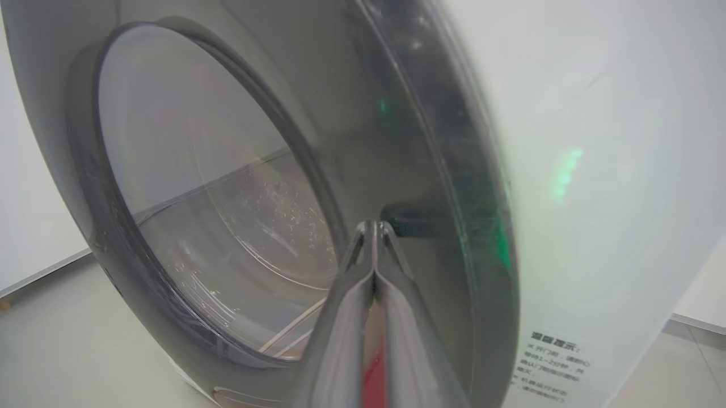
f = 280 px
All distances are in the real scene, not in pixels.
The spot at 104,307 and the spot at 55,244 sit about 309mm from each other.
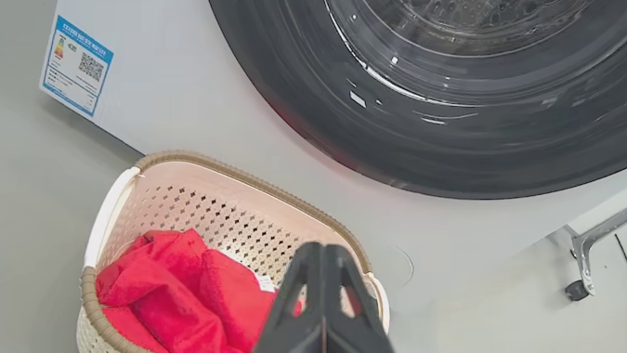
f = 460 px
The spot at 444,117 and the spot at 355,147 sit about 87mm from each other.
